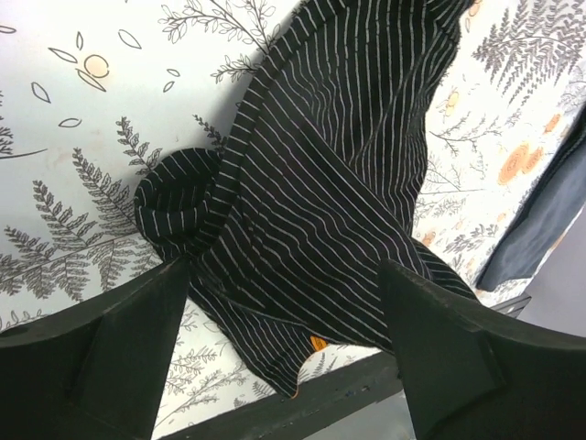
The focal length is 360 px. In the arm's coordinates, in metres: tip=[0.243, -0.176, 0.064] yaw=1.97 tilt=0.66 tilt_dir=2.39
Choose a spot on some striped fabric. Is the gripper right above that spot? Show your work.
Striped fabric: at (286, 220)
Spot straight below the gripper: (269, 253)
Offset right in the picture ~ 0.011 m
Offset up in the picture ~ 0.011 m
Picture right, in the arm's axes = (cos(yaw), sin(yaw)) = (cos(1.97), sin(1.97)) = (-0.389, 0.921)
Picture up, in the arm's axes = (-sin(yaw), cos(yaw)) = (-0.921, -0.389)
Move = offset right * picture right + offset up * picture up = 0.011 * (-0.389, 0.921) + 0.011 * (-0.921, -0.389) = (-0.014, 0.006) m
New position = tip + move = (0.243, -0.176) + (-0.014, 0.006) = (0.229, -0.170) m
Distance to move = sqrt((-0.014)**2 + 0.006**2) = 0.015 m
Lined up (within 0.02 m)? 0.015 < 0.02, so yes
